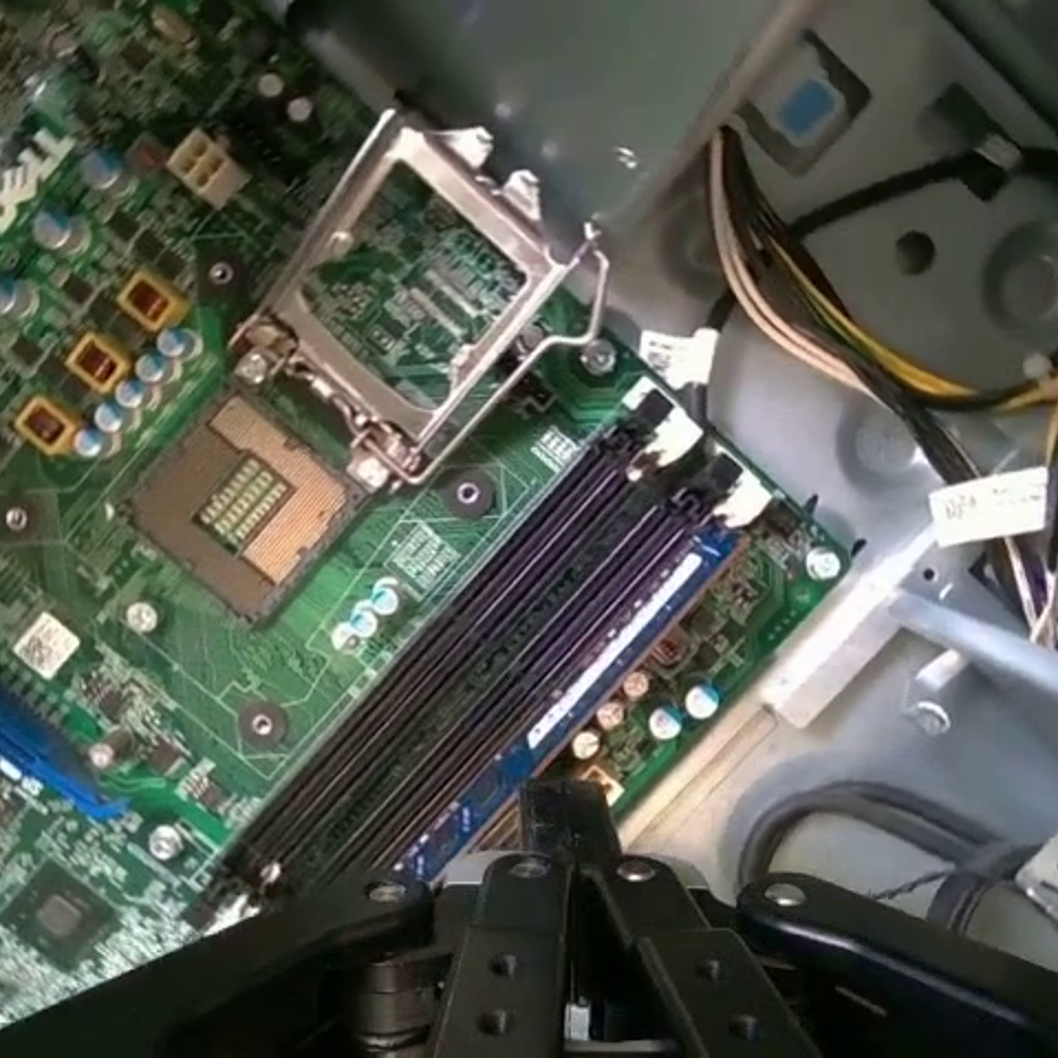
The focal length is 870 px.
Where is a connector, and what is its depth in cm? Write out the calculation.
Pixel: (199, 164)
Edges: (188, 188), (225, 151)
Span in the image = sqrt((225 - 188)**2 + (188 - 151)**2) = 52 px
Real span ~ 1.1 cm
Depth = focal length * real span / span in the image = 870 * 1.1 / 52 = 18.4 cm
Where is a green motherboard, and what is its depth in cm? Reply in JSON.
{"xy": [126, 519], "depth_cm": 20.1}
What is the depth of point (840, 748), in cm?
22.8
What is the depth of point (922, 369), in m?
0.21
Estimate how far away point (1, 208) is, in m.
0.20
